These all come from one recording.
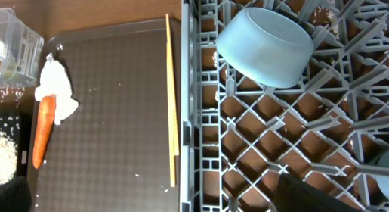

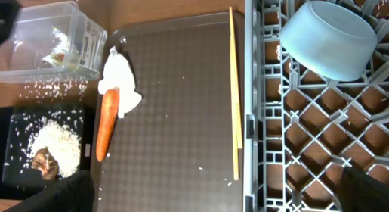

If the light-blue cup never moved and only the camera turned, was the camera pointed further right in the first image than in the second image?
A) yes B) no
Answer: A) yes
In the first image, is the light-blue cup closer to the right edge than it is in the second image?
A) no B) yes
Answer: A) no
